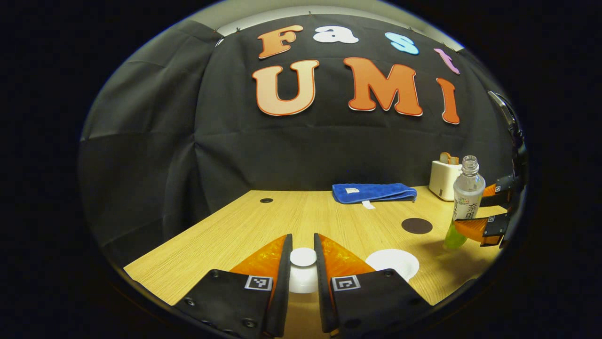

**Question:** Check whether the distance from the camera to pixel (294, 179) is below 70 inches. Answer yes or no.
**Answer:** yes

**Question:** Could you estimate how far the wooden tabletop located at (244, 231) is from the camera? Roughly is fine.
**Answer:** 14 inches

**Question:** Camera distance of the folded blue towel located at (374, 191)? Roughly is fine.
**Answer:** 23 inches

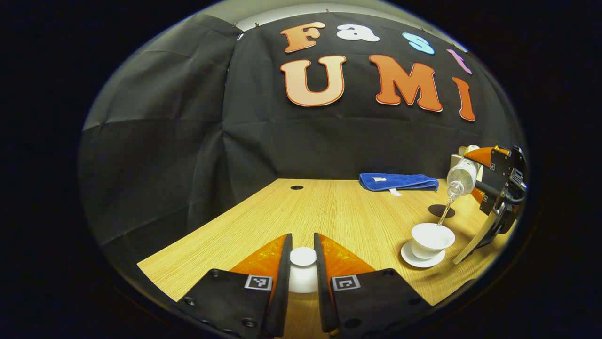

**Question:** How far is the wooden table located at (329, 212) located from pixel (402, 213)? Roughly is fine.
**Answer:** 9 inches

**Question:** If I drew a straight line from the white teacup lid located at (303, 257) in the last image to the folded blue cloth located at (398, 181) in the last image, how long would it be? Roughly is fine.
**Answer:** 24 inches

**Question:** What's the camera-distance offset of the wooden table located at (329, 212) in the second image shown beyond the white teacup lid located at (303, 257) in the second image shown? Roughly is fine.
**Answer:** 12 inches

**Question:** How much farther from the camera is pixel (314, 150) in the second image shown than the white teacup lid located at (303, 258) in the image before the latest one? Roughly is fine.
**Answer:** 24 inches

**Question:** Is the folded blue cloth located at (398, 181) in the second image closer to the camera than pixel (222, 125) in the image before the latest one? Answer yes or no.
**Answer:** yes

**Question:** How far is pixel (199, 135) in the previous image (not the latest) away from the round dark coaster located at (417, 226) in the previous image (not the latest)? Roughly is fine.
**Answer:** 38 inches

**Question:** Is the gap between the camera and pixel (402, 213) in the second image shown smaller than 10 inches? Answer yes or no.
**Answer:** no

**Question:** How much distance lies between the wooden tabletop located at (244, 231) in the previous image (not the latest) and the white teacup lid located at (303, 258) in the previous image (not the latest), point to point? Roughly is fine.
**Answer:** 13 inches

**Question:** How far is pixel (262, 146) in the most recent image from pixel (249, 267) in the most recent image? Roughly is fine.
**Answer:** 28 inches

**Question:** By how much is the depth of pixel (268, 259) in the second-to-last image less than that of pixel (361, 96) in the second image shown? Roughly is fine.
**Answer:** 19 inches

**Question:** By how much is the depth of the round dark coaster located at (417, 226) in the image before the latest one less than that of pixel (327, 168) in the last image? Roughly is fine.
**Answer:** 17 inches

